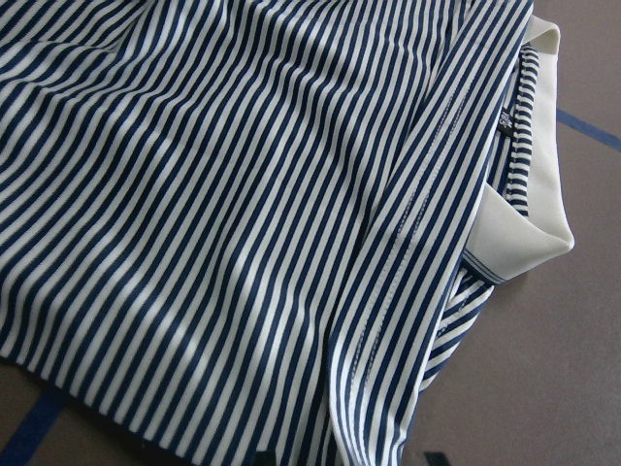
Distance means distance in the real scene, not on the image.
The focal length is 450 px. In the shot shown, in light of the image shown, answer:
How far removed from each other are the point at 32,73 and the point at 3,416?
0.147m

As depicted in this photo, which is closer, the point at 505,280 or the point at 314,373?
the point at 314,373

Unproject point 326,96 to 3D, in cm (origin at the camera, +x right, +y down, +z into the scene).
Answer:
(0.7, -6.8, 22.7)

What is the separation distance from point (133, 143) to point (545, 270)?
20.9 cm

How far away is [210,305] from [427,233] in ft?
0.325

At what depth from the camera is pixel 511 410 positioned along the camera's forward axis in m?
0.196

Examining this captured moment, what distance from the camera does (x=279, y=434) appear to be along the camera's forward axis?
6.48 inches

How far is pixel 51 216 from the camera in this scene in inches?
7.17

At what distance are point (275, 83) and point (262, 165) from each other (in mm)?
51

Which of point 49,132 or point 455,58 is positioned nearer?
point 49,132

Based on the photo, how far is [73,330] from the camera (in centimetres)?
16.2

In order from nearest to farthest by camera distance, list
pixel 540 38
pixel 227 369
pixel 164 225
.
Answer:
1. pixel 227 369
2. pixel 164 225
3. pixel 540 38

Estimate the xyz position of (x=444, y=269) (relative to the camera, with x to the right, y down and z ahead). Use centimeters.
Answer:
(5.8, 1.6, 19.5)

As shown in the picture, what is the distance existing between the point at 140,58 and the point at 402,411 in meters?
0.201

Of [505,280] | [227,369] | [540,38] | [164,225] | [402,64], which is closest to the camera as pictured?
[227,369]

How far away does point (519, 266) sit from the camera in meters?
0.209

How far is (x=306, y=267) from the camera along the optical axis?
195 millimetres

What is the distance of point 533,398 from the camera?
20.0cm

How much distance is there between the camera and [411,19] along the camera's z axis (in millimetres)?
270

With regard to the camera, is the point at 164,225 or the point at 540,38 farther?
the point at 540,38

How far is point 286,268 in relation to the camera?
0.192m

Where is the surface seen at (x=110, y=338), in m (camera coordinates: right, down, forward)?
(-0.074, 0.039, 0.164)

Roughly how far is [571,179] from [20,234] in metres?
0.279
